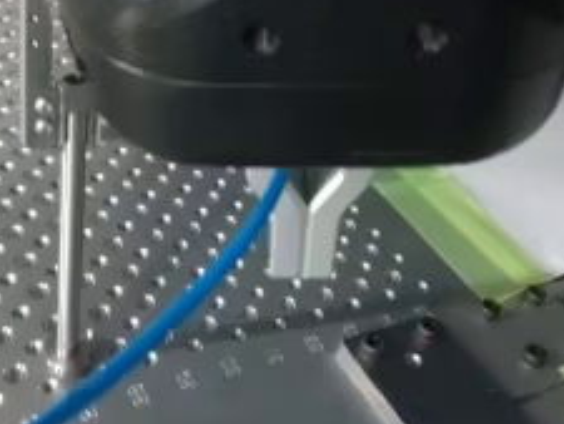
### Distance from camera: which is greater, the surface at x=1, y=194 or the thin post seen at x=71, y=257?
The surface at x=1, y=194.

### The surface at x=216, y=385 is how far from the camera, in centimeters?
29.6 cm.

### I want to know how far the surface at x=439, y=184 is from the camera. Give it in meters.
0.442 m.

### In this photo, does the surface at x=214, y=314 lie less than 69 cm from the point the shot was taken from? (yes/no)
Yes.

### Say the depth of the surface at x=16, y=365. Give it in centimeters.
28.4 cm.

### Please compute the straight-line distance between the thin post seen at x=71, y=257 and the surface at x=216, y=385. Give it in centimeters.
8.1 cm.

